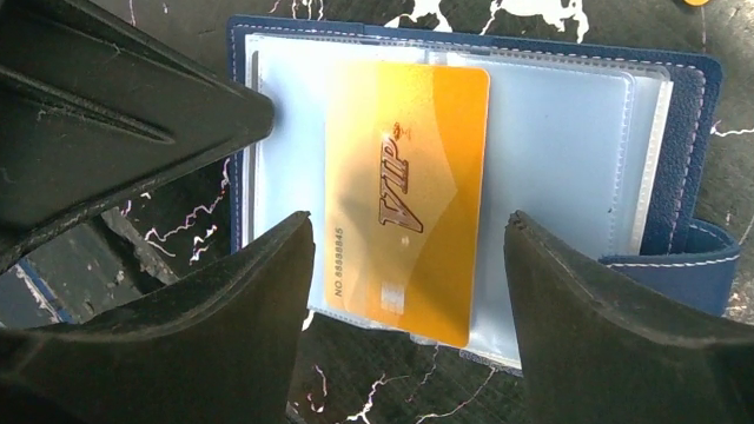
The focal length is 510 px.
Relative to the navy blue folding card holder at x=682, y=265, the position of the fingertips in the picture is higher.
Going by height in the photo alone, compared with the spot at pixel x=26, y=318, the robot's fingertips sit higher.
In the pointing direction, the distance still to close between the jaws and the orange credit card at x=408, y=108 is 0.026 m.
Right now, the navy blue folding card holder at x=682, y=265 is 0.072 m from the gripper tips.
